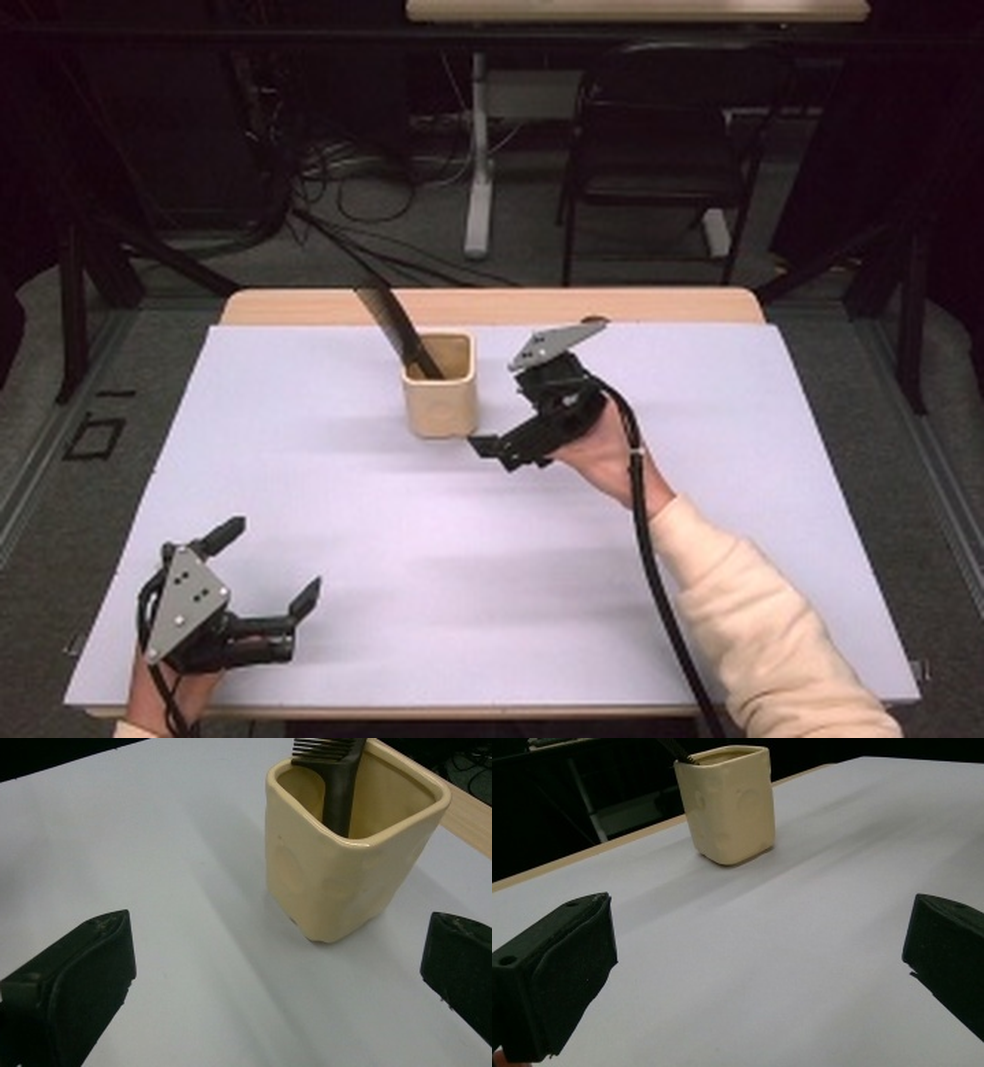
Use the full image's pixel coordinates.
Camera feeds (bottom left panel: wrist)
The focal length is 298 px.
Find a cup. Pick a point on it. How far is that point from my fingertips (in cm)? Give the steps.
Where the fingertips would meet: pixel (275, 919), depth ≈ 11.2 cm
Cup: pixel (346, 867), depth ≈ 14.9 cm
Ahead = object depth − fingertip depth = 14.9 − 11.2 = 3.7 cm
Right of the fingertips ≈ 3.8 cm
Down from the fingertips ≈ -2.4 cm
Distance = √(ahead² + right² + down²) = √(3.7² + 3.8² + (-2.4)²) = 5.8 cm
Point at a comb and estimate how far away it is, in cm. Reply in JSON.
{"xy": [335, 779], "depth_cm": 18.5}
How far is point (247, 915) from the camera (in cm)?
24.7
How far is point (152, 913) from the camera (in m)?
0.25
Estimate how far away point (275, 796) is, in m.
0.16
